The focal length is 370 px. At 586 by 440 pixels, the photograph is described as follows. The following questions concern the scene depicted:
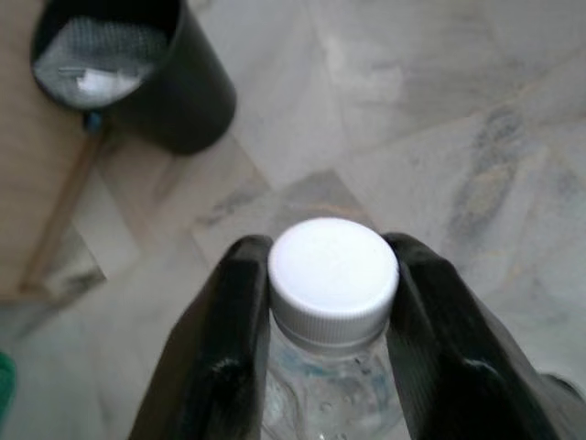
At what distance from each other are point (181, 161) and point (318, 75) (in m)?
0.373

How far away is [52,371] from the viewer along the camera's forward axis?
0.890 m

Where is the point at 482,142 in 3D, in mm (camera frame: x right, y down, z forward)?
(343, -135, 688)

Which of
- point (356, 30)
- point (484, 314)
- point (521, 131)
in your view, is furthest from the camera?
point (356, 30)

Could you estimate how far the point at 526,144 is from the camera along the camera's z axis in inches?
26.19

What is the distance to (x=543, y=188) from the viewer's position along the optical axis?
2.088 feet

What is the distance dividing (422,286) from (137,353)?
892mm

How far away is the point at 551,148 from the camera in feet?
2.141

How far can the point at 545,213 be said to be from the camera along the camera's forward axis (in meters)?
0.624

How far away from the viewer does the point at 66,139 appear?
0.844m

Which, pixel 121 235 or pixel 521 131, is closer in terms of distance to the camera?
pixel 521 131

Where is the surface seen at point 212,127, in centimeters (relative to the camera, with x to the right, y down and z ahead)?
(-18.6, -19.6, 83.4)

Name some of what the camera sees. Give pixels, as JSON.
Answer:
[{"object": "bin", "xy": [138, 78]}, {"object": "clear plastic bottle", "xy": [333, 367]}]

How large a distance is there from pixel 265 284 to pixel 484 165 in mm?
697

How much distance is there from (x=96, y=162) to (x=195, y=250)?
1.219 feet

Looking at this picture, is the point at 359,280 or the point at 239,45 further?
the point at 239,45

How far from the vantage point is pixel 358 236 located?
0.283 ft

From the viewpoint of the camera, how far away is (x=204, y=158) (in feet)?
2.859
